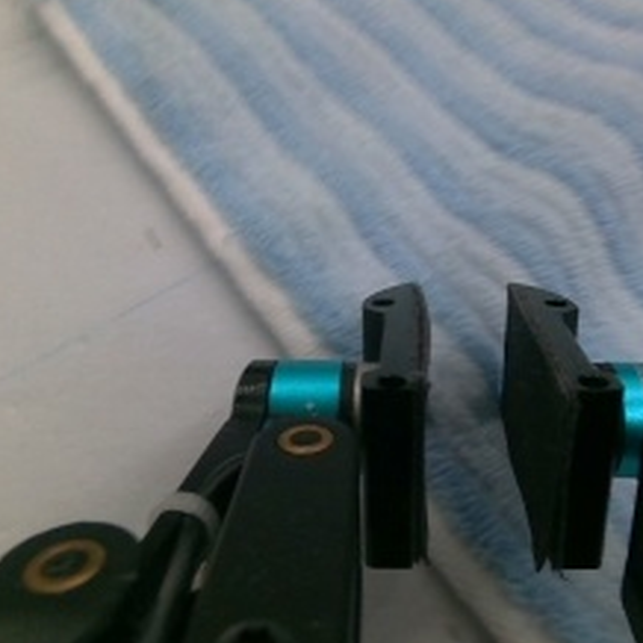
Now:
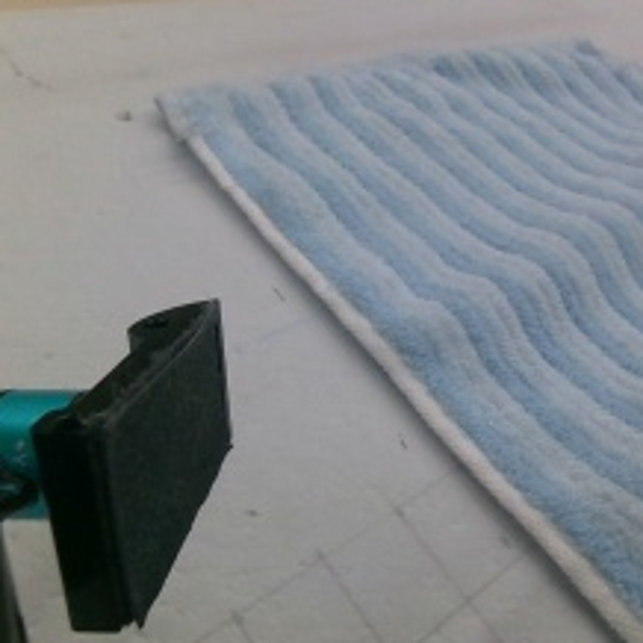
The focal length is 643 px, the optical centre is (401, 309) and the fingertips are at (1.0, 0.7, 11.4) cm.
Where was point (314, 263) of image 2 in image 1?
[209, 198]
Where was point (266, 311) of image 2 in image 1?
[132, 268]
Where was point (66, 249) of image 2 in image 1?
out of view
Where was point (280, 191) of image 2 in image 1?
[166, 78]
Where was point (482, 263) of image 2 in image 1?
[465, 174]
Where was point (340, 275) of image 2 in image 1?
[245, 216]
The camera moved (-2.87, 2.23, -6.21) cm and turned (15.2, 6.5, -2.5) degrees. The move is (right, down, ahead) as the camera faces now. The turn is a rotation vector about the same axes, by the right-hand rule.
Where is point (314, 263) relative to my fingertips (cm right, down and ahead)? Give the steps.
Match in image 1: (209, 198)
Lens distortion: small
With the camera's turn undone = (209, 198) rotated by (-15.2, -6.5, 2.5) degrees = (130, 359)
Parallax in x = 130 - 314 = -184 px
Pixels from centre = 130 - 401 = -271 px
Depth = (focal length · move right - pixels from centre · move ahead) / parallax = (643 · (-2.87) - (-271) · (-6.21)) / (-184) = (-1845.41 - 1682.91) / (-184) = -3528.32 / (-184) = 19.2 cm
Right of the camera = (x - centre x) · depth / focal length = (314 - 401) · 19.2 / 643 = -2.6 cm
Down from the camera = (y - centre y) · depth / focal length = (263 - 309) · 19.2 / 643 = -1.4 cm
From the fingertips = (right, down, depth) - fingertips = (-2.6, -1.4, 19.2) - (1.0, 0.7, 11.4) = (-3.6, -2.1, 7.8) cm
Between the fingers? no
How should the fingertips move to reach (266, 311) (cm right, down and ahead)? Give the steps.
Match in image 1: (132, 268)
Lens distortion: small
With the camera's turn undone = (132, 268) rotated by (-15.2, -6.5, 2.5) degrees = (34, 429)
Parallax in x = 34 - 266 = -232 px
Pixels from centre = 34 - 401 = -367 px
Depth = (focal length · move right - pixels from centre · move ahead) / parallax = (643 · (-2.87) - (-367) · (-6.21)) / (-232) = (-1845.41 - 2279.07) / (-232) = -4124.48 / (-232) = 17.8 cm
Right of the camera = (x - centre x) · depth / focal length = (266 - 401) · 17.8 / 643 = -3.7 cm
Down from the camera = (y - centre y) · depth / focal length = (311 - 309) · 17.8 / 643 = 0.1 cm
From the fingertips = (right, down, depth) - fingertips = (-3.7, 0.1, 17.8) - (1.0, 0.7, 11.4) = (-4.7, -0.6, 6.4) cm
Between the fingers? no
